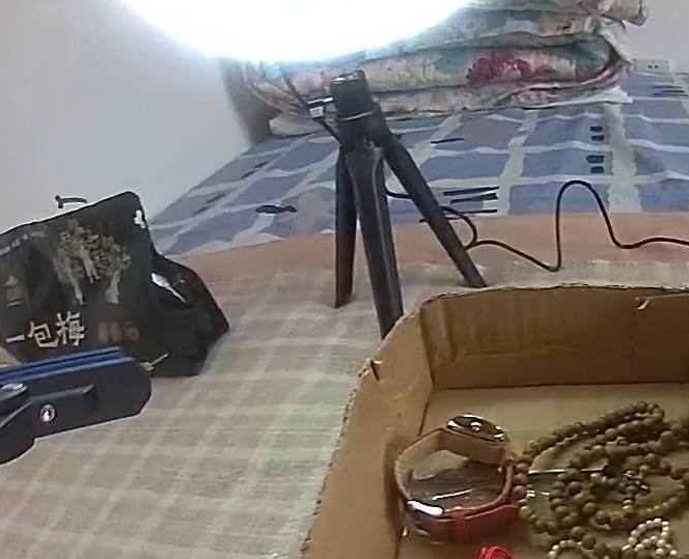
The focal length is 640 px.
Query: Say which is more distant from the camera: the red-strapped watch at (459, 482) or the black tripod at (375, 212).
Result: the black tripod
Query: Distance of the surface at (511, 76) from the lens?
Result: 112.8 centimetres
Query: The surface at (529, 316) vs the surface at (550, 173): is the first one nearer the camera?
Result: yes
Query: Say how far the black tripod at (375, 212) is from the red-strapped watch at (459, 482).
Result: 18.9 centimetres
